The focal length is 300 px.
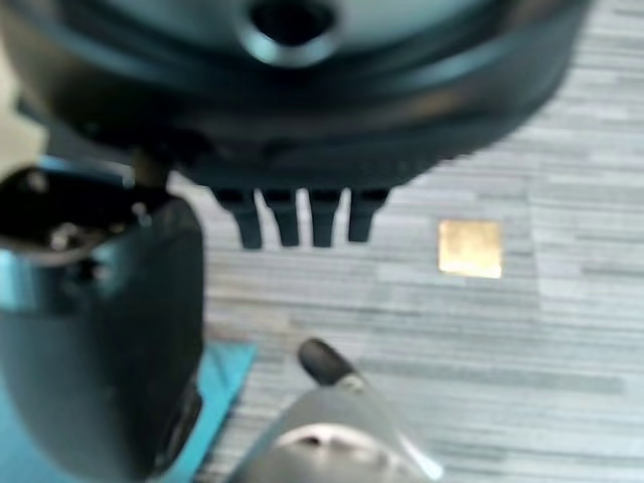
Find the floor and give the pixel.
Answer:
[470,250]

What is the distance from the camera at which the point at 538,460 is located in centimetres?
48.6

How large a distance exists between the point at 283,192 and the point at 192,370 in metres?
0.09

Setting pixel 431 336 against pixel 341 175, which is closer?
pixel 341 175

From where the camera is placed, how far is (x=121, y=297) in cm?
8.4

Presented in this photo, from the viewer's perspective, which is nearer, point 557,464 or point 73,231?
point 73,231

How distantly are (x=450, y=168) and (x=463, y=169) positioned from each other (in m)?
0.03

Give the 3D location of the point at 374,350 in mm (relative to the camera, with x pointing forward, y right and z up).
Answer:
(558, 99, -181)

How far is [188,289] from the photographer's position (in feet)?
0.33

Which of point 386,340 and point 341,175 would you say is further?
point 386,340

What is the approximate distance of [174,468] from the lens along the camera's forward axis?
0.43m

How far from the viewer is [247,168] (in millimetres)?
71

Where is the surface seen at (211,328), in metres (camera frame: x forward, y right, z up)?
(0.593, -0.213, -0.149)

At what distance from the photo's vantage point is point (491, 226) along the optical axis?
1.963ft

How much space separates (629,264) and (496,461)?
43.1 centimetres

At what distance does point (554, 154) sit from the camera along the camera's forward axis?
62.8cm

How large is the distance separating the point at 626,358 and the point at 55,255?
2.474 feet

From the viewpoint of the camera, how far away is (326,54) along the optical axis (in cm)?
4.9
